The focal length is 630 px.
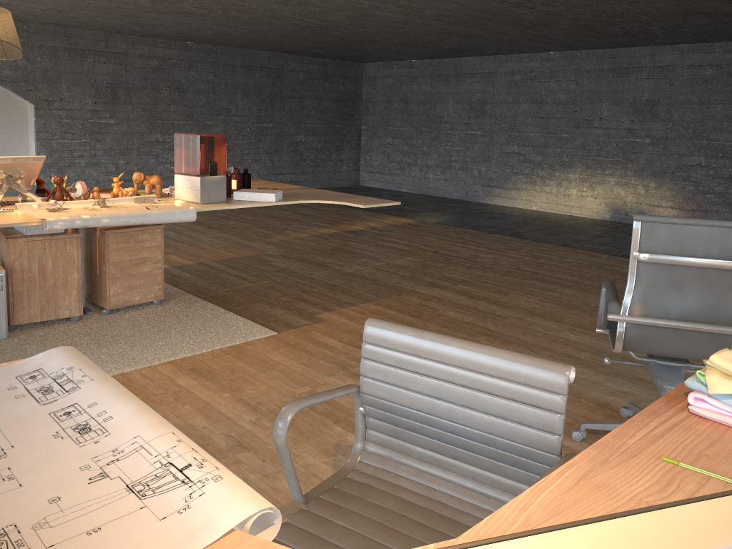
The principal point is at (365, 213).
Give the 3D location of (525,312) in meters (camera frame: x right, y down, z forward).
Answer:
(1.15, 0.71, 4.53)

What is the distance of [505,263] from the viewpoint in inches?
240

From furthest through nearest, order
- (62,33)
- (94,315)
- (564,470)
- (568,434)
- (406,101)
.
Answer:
(406,101) → (62,33) → (94,315) → (568,434) → (564,470)

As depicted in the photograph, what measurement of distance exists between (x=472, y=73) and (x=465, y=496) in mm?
10611

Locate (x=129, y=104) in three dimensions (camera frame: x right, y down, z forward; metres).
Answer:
(-3.77, -1.72, 10.03)

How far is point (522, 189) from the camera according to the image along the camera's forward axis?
10804 millimetres

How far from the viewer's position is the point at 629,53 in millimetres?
9322

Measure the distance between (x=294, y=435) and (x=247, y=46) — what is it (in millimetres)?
9214

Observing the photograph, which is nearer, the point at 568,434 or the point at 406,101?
the point at 568,434

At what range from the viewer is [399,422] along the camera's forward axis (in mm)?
1464

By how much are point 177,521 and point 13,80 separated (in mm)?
9503

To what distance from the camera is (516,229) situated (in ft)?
28.3

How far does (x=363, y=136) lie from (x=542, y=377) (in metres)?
12.5

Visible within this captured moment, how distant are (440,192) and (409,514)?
10.9 m

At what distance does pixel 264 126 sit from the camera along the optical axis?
38.9 ft

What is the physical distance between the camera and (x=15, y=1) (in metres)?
7.11

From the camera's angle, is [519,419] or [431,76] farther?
[431,76]

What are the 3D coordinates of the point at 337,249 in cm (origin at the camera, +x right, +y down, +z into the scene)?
(-30, 37, 646)

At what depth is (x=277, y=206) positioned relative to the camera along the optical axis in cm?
948

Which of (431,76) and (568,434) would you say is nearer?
(568,434)

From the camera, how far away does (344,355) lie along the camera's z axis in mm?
3566

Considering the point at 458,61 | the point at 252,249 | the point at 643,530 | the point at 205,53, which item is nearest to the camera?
the point at 643,530

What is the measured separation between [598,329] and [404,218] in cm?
608
